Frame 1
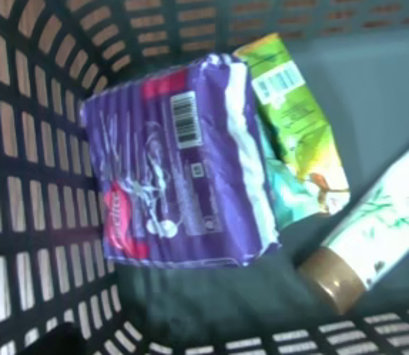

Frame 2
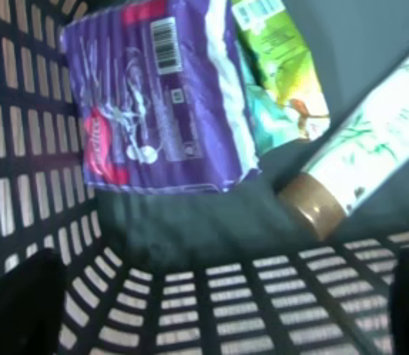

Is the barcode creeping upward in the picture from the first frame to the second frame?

yes

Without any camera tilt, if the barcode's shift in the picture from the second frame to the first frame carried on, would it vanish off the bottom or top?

bottom

